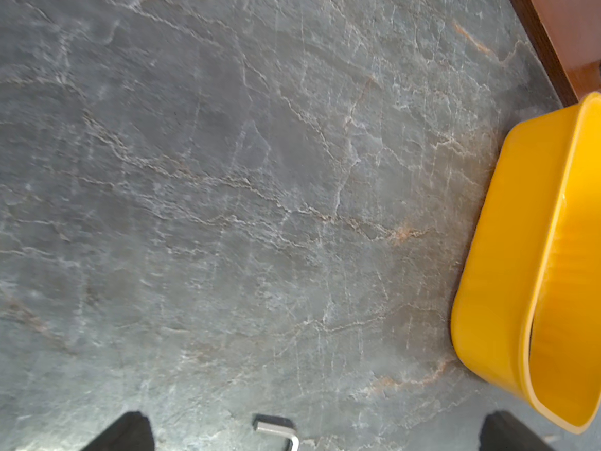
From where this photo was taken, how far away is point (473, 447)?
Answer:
about 29.8 cm
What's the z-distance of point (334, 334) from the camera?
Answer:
about 21.5 cm
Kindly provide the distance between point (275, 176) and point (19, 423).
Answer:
about 14.8 cm
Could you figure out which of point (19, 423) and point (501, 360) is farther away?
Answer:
point (501, 360)
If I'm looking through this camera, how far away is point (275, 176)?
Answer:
about 19.3 cm
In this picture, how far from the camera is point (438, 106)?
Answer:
about 26.7 cm
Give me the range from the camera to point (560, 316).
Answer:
about 32.9 cm
